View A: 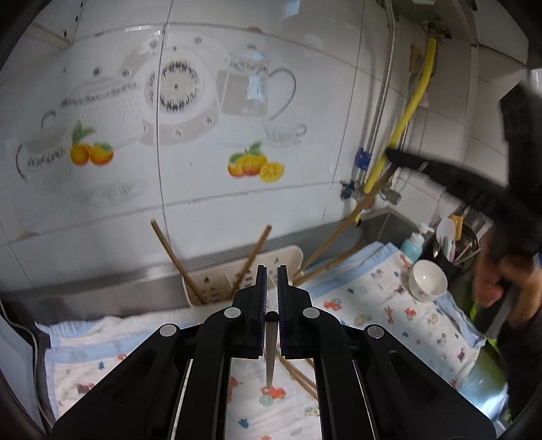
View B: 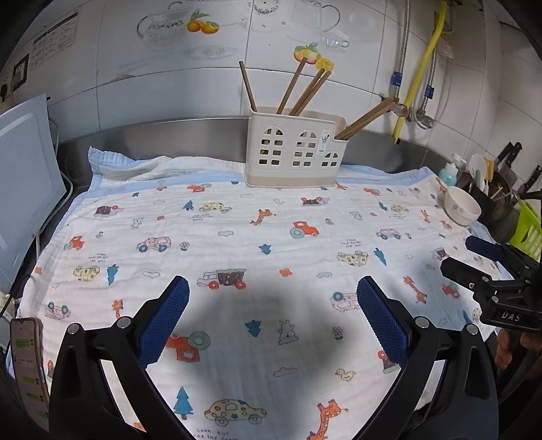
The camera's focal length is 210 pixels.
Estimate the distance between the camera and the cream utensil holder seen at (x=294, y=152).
36 cm
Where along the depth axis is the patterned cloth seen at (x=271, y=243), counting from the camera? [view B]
28 cm
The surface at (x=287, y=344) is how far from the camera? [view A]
7 cm
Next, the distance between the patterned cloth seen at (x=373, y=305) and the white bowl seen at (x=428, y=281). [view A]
22 cm
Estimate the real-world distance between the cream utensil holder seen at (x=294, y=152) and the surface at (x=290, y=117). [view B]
7 cm
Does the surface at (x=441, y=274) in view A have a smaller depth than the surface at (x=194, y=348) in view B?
no
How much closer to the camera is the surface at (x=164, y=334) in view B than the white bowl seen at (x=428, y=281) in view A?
39 cm
